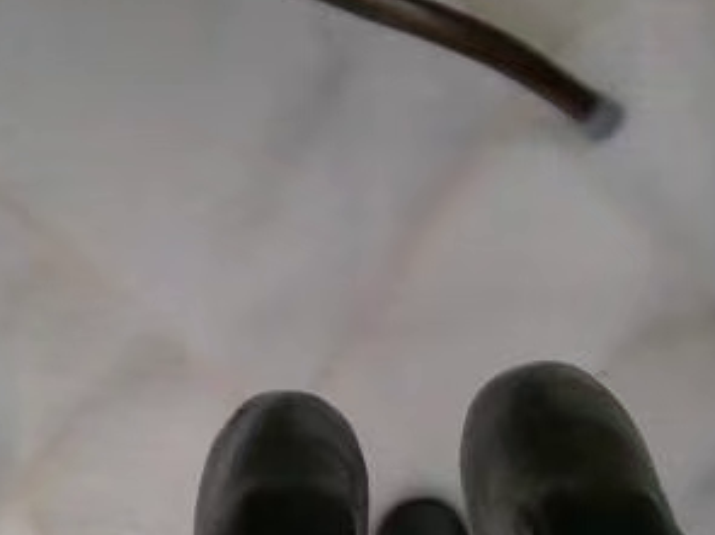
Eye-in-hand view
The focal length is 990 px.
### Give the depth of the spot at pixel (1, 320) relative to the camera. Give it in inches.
It's roughly 25.4 inches from the lens.

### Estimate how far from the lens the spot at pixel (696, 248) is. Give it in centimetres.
Around 64.1 centimetres.

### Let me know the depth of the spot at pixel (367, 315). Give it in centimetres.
64.1 centimetres or so.

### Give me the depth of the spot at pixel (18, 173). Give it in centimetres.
Looks like 65.8 centimetres.

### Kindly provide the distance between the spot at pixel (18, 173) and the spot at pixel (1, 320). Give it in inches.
About 3.8 inches, straight-line.

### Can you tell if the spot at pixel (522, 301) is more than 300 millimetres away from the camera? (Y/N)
Y.

